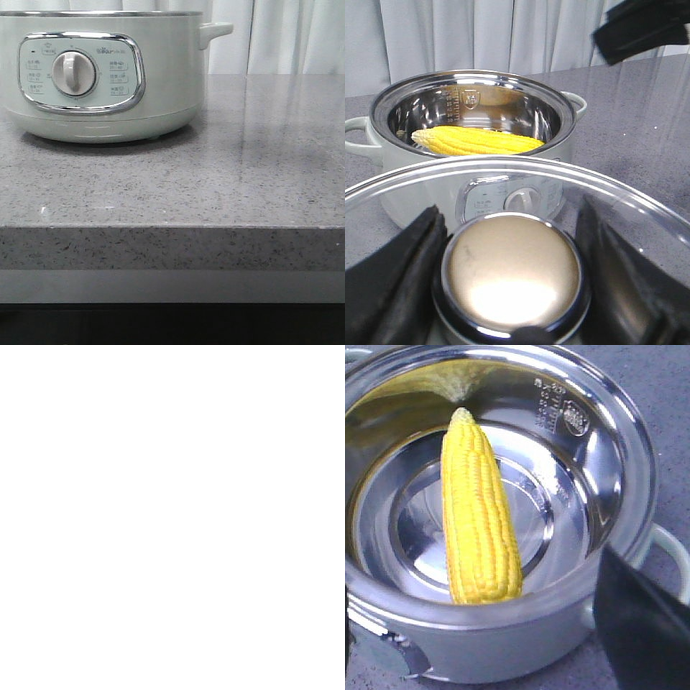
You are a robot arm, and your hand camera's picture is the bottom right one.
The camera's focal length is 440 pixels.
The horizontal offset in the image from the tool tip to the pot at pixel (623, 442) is 102 mm right.
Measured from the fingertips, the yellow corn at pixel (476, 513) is 184 mm away.
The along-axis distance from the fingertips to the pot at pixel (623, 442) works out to 179 mm.
